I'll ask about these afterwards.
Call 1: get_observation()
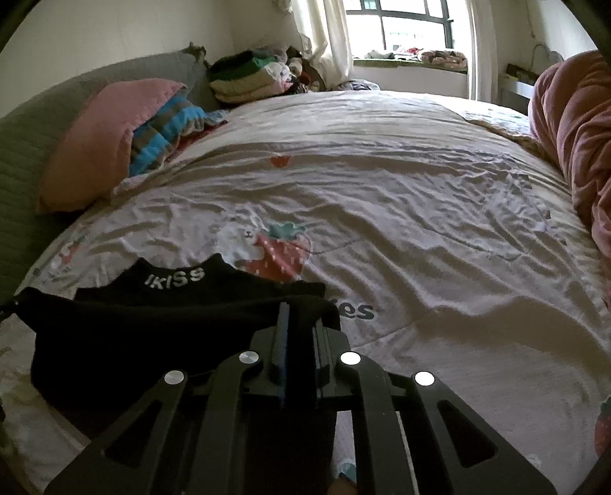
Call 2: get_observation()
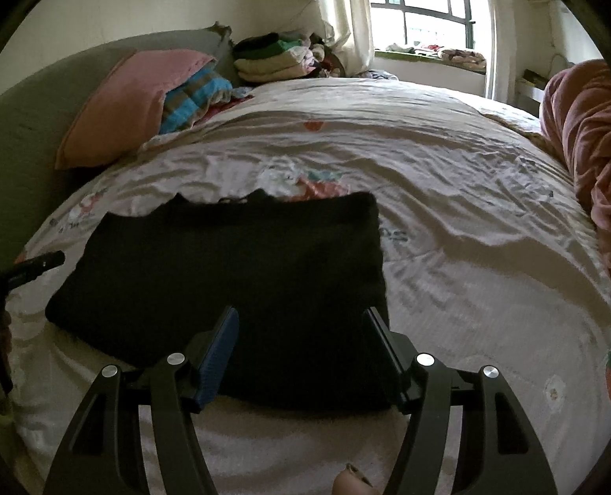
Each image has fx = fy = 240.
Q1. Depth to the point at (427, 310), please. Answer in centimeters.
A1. The depth is 17.7 cm.

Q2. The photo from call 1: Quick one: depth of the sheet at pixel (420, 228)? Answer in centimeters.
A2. Estimated at 27.5 cm.

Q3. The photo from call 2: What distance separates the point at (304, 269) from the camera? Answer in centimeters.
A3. Close to 20.2 cm.

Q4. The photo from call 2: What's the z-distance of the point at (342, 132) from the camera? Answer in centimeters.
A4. Somewhere near 44.6 cm.

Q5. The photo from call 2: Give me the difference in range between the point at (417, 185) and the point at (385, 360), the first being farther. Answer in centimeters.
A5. Something like 20.9 cm.

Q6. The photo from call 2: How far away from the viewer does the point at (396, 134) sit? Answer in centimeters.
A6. I'd estimate 41.9 cm.

